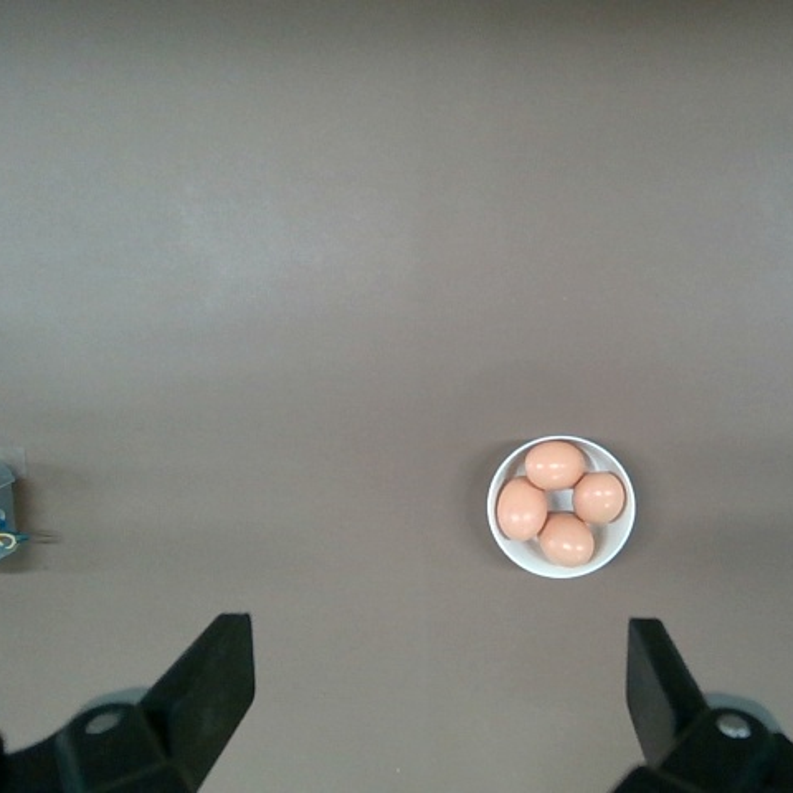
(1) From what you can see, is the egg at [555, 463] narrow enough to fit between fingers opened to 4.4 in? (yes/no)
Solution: Yes
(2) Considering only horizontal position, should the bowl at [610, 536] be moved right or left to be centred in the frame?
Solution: Left
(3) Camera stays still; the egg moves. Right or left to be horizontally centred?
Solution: Left
